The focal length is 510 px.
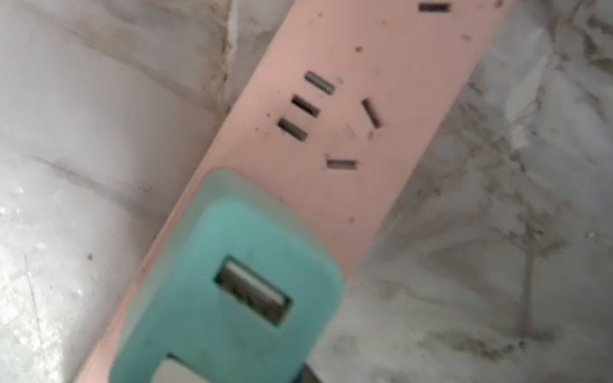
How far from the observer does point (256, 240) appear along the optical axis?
9.4cm

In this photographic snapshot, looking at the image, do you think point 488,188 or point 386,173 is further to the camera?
point 488,188

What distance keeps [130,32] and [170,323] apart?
0.282 feet

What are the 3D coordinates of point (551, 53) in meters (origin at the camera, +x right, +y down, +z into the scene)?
(0.070, -0.041, 0.183)

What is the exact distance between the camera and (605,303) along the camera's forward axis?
0.203 metres

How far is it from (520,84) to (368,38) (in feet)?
0.212

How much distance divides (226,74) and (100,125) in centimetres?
4.1

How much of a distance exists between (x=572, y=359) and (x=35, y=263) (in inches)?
6.65

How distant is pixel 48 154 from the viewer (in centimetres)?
14.1

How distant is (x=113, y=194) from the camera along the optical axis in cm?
15.0

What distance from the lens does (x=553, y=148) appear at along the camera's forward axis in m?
0.188

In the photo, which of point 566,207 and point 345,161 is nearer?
point 345,161

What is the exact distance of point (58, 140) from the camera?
141 millimetres

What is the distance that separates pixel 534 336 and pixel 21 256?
0.526 feet

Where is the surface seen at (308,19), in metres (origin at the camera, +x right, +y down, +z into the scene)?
(0.000, -0.041, 0.132)

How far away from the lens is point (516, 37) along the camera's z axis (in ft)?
0.585

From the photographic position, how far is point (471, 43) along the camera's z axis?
5.66 inches

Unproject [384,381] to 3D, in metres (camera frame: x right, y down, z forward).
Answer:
(0.020, 0.053, 0.186)

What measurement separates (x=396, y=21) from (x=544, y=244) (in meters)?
0.090

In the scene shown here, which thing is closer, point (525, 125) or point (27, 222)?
point (27, 222)

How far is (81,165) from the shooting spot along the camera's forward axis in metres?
0.145
